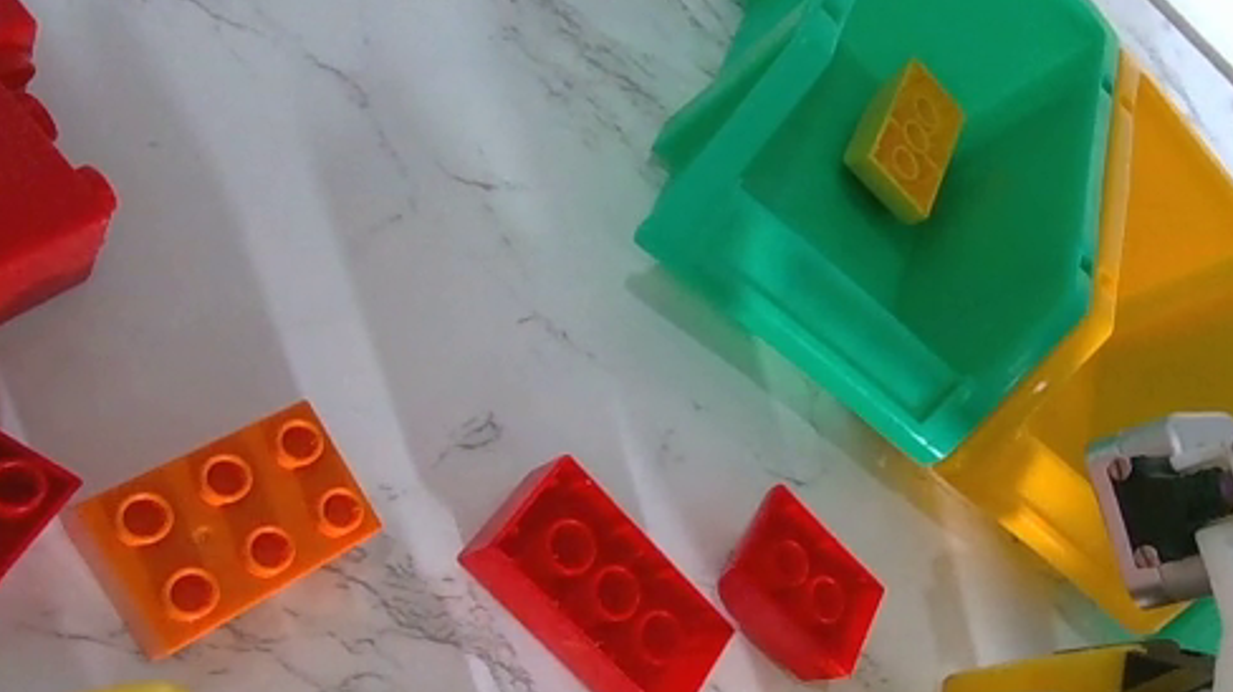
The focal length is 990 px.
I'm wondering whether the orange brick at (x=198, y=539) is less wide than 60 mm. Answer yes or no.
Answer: Yes
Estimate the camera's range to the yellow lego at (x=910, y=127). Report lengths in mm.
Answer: Estimated at 361 mm.
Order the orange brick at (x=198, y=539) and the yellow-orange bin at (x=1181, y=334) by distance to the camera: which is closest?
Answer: Going with the orange brick.
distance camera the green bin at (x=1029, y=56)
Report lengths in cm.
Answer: Somewhere near 36.7 cm.
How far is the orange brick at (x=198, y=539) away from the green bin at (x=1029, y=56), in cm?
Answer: Somewhere around 32.7 cm.
